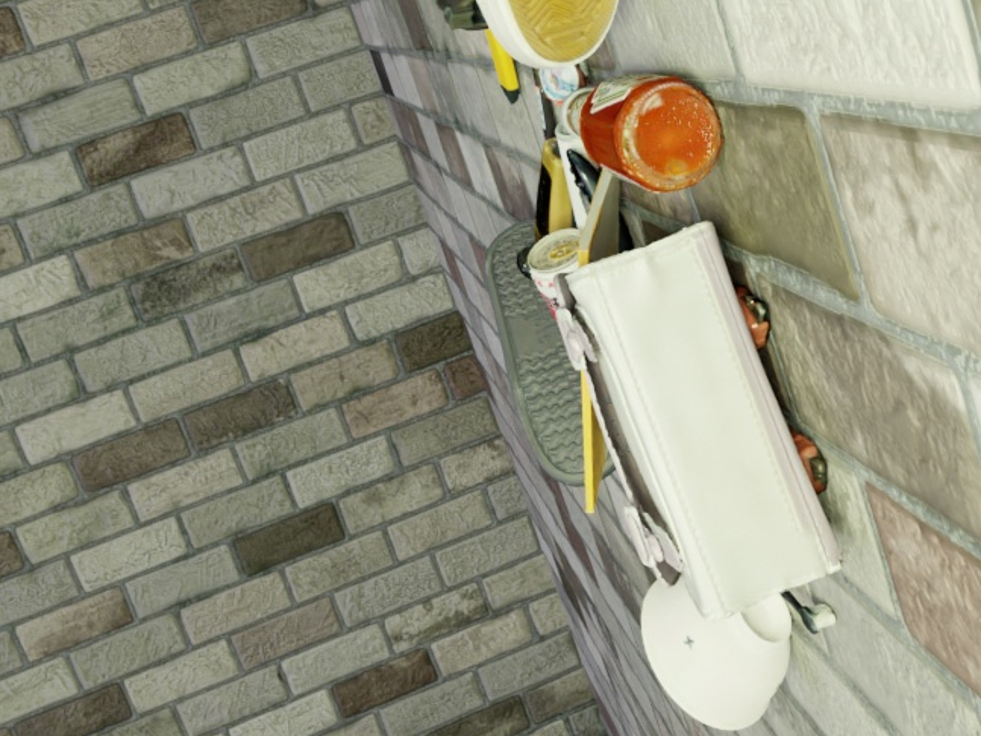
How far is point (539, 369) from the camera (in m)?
1.213
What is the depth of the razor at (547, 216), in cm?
115.0
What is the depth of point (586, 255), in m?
0.952
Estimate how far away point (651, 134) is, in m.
0.776
